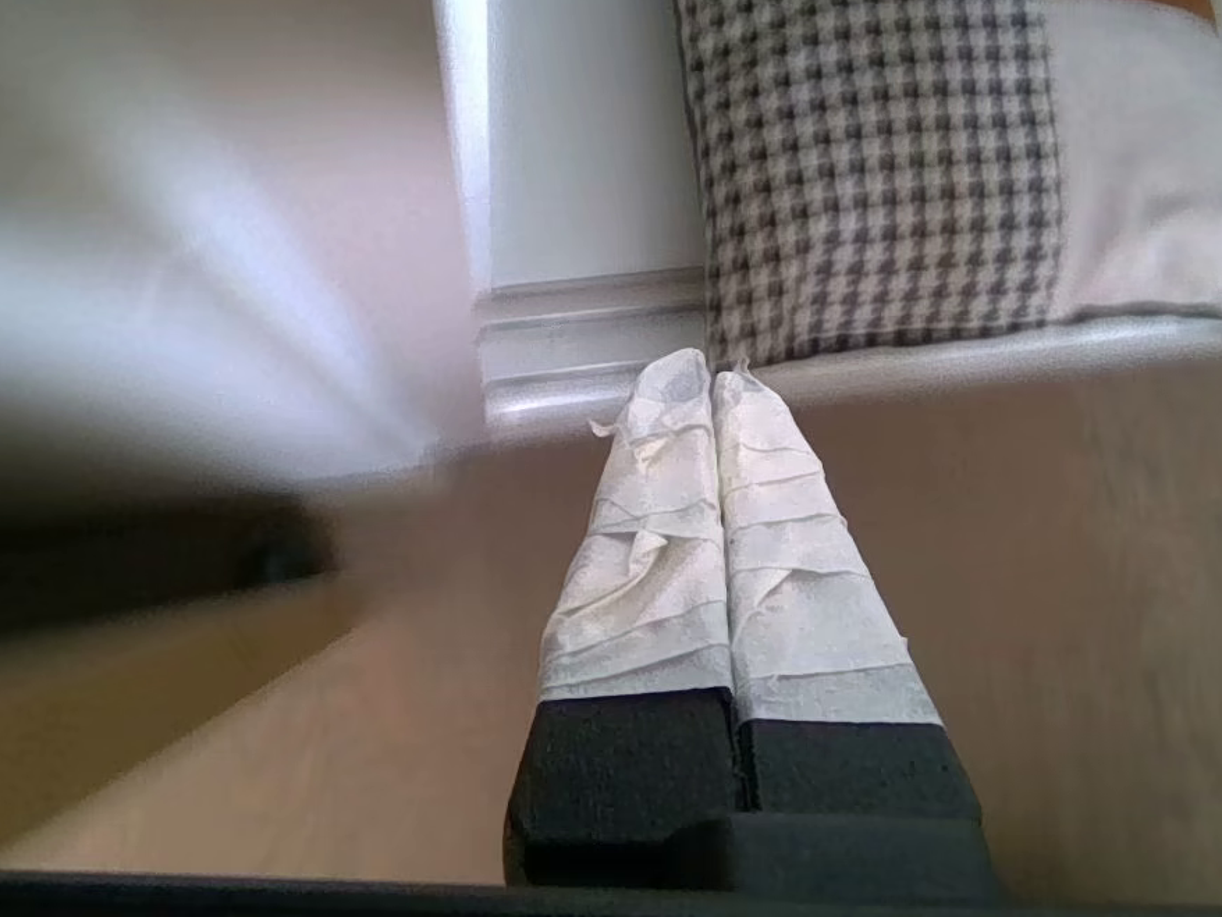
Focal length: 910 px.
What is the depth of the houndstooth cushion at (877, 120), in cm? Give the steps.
Real size: about 24.5 cm
Edges: (694, 142), (1048, 100)
Apparent size = sqrt((1048 - 694)^2 + (142 - 100)^2) = 356 px
Depth = focal length * real size / apparent size = 910 * 24.5 / 356 = 62.6 cm
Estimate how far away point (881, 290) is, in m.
0.636
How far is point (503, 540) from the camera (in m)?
0.753
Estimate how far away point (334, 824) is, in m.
0.698
